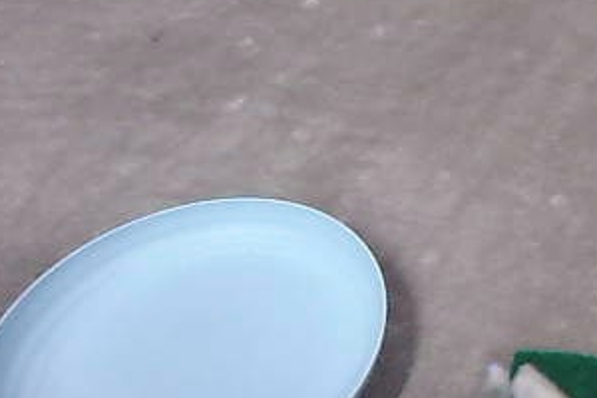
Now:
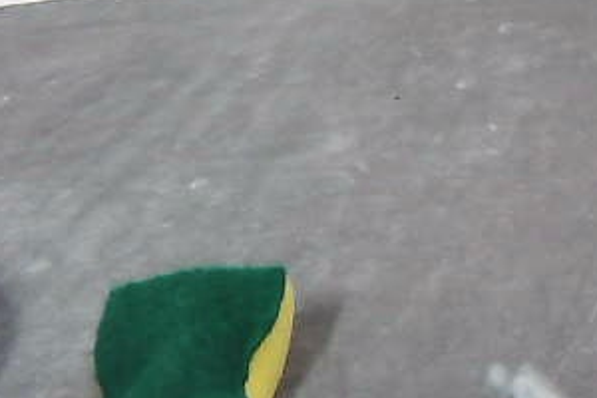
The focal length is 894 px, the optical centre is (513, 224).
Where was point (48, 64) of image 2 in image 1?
out of view
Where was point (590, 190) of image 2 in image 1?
out of view
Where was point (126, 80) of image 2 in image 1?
[486, 40]
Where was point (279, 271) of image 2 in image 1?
out of view
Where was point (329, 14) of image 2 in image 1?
out of view
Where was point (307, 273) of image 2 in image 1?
out of view
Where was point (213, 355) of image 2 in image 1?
out of view
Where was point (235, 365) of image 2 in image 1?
out of view
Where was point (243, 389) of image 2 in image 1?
out of view
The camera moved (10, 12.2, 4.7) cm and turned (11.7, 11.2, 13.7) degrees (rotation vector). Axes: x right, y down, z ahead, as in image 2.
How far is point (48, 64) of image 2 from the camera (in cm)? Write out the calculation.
Match in image 1: out of view, so can't triangulate
Depth by eye ≈ 67.3 cm
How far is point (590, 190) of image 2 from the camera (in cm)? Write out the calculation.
Match in image 1: out of view, so can't triangulate
Depth by eye ≈ 41.1 cm
